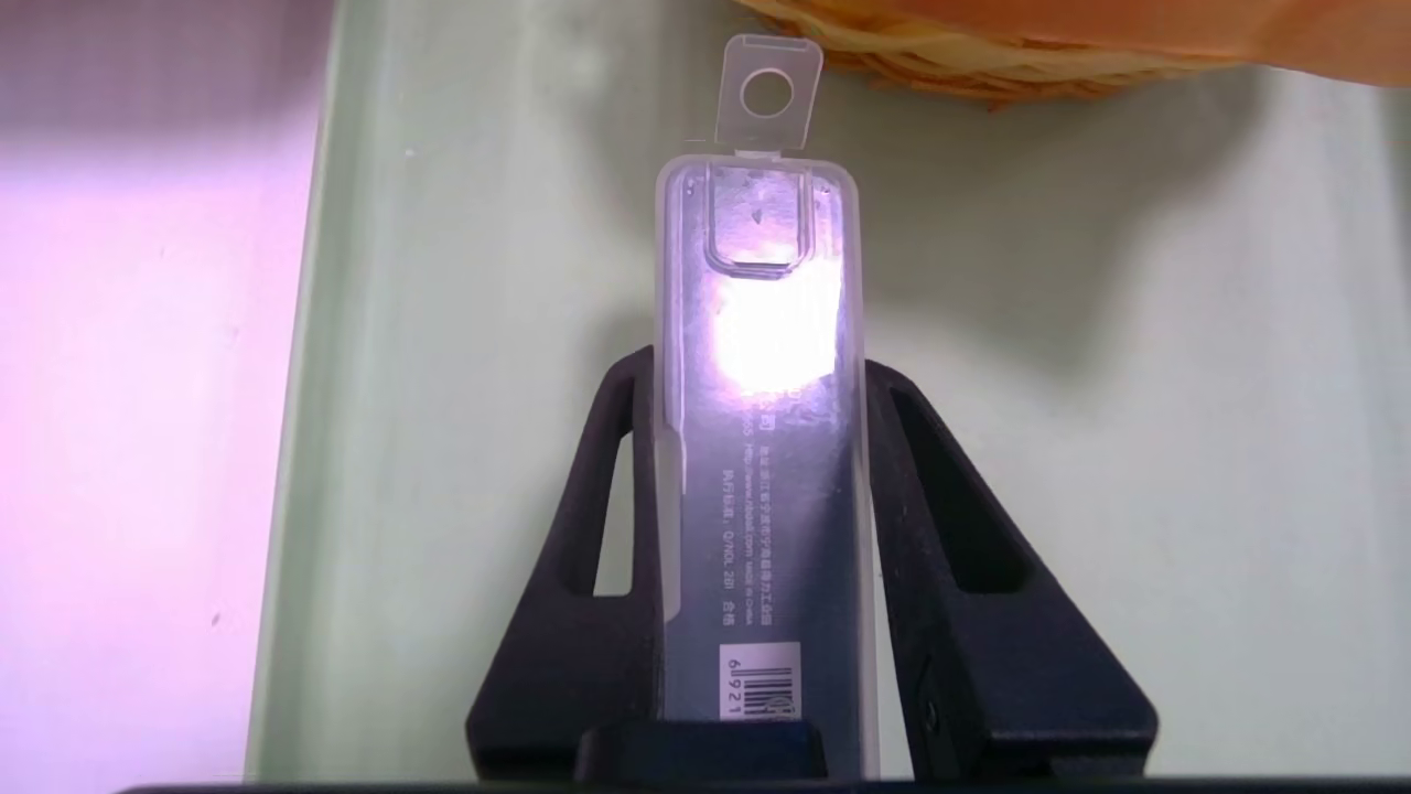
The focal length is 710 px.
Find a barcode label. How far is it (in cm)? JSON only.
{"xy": [758, 683], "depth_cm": 11.9}
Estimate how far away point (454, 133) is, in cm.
17.8
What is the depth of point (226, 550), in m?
0.161
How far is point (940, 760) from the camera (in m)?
0.083
